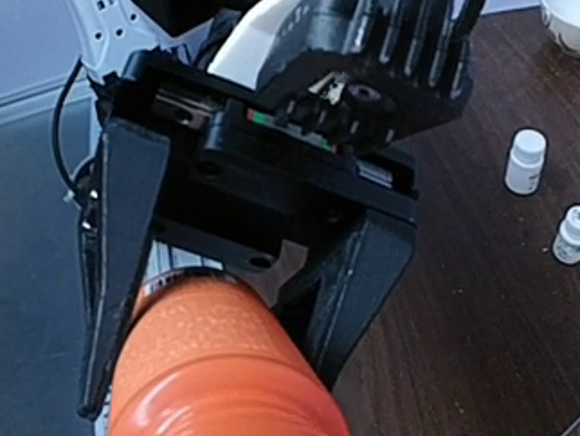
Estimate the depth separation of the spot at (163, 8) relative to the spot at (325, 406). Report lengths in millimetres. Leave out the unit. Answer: 147
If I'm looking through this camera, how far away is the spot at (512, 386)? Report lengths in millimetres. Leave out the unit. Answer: 451
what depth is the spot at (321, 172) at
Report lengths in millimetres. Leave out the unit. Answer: 181
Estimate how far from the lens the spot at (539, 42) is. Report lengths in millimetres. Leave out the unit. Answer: 716
